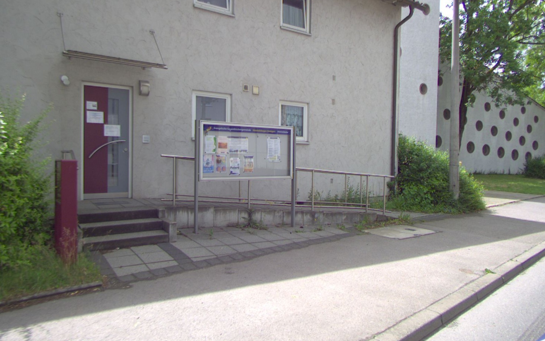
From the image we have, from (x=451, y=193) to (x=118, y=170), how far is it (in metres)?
9.21

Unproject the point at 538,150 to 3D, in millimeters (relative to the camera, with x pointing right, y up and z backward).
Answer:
(25468, 1859, -37555)

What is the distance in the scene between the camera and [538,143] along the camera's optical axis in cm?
3771

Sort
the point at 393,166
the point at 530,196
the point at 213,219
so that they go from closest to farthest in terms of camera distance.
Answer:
the point at 213,219 < the point at 393,166 < the point at 530,196

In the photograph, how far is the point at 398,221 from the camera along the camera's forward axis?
8.65 metres

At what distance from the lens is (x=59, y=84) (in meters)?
6.27

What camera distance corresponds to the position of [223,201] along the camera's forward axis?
6.92m

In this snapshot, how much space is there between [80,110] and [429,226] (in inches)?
294

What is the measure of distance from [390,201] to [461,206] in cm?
205

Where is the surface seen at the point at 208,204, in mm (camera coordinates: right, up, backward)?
(-1199, -611, -6813)

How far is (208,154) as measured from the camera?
6.35 metres

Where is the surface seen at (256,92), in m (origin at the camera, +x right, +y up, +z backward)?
(-0.39, 1.80, -8.78)

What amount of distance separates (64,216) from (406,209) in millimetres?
8734

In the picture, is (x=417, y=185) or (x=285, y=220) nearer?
(x=285, y=220)

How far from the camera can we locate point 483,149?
34014mm

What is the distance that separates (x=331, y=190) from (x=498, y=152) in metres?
30.9

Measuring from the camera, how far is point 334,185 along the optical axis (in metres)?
10.4

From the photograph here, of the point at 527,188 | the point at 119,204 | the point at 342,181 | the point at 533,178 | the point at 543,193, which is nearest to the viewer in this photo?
the point at 119,204

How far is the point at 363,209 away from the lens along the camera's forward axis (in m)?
8.90

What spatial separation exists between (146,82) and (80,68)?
121cm

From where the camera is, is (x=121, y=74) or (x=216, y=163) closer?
(x=216, y=163)

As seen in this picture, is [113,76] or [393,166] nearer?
[113,76]

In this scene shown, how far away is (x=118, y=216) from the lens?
564 centimetres
